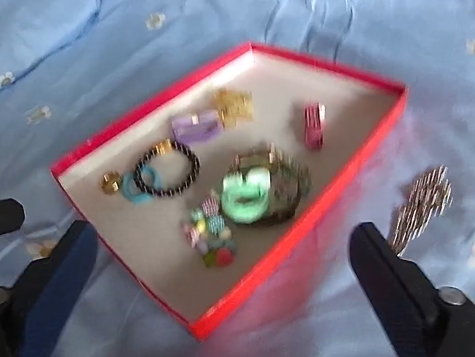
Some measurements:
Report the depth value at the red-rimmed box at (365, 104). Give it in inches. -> 13.1
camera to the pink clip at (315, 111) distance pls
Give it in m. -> 0.327
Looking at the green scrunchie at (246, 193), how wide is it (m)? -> 0.035
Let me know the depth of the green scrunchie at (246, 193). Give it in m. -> 0.244
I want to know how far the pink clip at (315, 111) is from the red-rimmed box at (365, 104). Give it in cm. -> 5.7
